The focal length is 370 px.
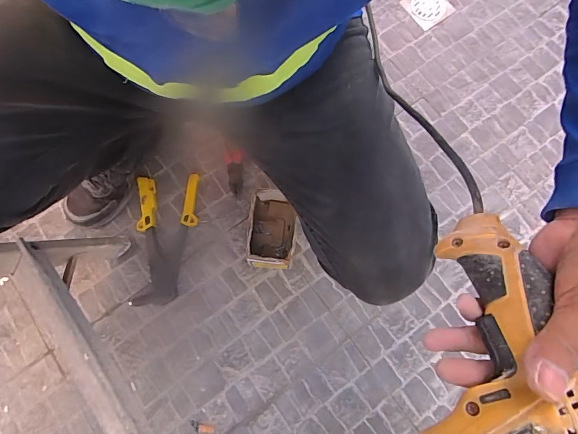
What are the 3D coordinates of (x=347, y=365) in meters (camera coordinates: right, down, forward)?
(0.107, 0.271, 0.685)

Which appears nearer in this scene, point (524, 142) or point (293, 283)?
point (293, 283)

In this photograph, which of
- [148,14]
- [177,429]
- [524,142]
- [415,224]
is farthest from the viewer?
[524,142]

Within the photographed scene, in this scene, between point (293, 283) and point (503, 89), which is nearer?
point (293, 283)

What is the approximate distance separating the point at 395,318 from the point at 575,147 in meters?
0.511

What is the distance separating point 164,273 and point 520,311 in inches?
24.32

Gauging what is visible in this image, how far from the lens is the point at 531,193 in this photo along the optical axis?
2.571 feet

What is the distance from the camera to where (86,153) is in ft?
1.364

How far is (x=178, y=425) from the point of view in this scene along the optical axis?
2.117 feet

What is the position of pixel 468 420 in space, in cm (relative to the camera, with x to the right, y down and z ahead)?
(9.9, 11.3, 20.9)

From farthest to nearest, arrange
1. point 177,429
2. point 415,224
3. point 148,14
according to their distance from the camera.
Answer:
point 177,429
point 415,224
point 148,14

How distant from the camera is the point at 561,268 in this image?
216 mm

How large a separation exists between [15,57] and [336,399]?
2.190 feet

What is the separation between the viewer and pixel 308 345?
2.268ft

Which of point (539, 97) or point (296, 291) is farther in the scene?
point (539, 97)

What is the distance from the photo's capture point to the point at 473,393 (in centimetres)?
22.0

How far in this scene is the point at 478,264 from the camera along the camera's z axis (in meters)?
0.250

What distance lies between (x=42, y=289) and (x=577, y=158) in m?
0.802

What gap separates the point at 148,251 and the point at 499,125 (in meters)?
0.791

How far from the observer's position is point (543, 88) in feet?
2.810

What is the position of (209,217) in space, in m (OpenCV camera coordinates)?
(-0.160, 0.001, 0.748)

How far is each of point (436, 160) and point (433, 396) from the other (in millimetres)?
464

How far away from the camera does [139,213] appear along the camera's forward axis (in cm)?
74.2
